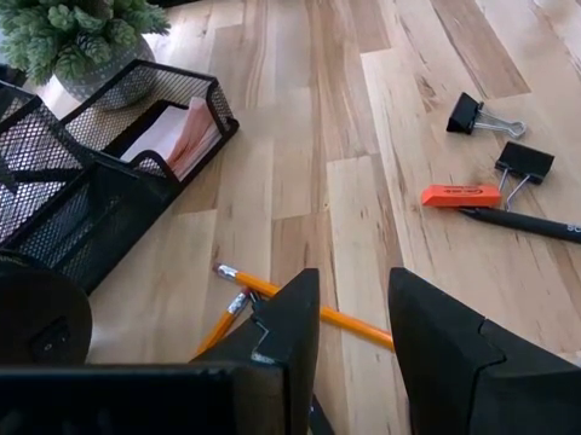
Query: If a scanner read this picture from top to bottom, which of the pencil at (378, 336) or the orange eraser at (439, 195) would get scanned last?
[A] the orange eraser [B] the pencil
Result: B
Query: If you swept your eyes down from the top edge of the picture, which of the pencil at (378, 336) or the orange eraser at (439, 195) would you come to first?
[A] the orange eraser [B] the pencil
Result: A
